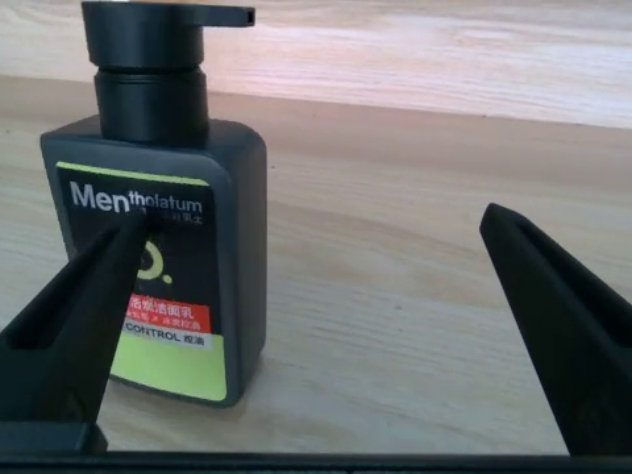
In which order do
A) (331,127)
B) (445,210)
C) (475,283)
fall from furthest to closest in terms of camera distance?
(331,127), (445,210), (475,283)

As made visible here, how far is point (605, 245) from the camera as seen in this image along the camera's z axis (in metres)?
0.264

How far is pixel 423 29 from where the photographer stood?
394 mm

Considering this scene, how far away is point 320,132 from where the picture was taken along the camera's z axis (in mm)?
398

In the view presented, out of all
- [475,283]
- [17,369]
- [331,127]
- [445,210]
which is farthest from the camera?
[331,127]

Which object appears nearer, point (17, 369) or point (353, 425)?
point (17, 369)

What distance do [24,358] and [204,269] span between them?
6.2 cm

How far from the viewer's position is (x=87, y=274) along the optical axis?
0.092 metres

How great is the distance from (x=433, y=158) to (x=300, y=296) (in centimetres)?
19.5

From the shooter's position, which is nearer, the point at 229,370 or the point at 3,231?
the point at 229,370

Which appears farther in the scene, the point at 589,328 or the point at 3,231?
the point at 3,231

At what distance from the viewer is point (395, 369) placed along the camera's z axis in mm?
186

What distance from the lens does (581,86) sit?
39.4cm

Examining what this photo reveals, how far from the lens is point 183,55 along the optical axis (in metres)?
0.110

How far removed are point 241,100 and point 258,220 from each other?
0.357 metres

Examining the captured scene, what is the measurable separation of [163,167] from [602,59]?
0.407 metres

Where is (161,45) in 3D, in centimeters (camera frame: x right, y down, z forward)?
(-3.9, -4.8, 10.6)

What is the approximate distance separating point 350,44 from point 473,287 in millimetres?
286

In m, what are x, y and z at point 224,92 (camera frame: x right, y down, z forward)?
(-0.104, -0.162, 0.480)

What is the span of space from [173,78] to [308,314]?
13.2 cm

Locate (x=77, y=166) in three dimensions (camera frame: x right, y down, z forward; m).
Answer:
(-0.069, -0.020, 0.118)

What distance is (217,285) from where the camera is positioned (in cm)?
13.1

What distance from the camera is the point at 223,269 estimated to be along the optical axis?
128mm
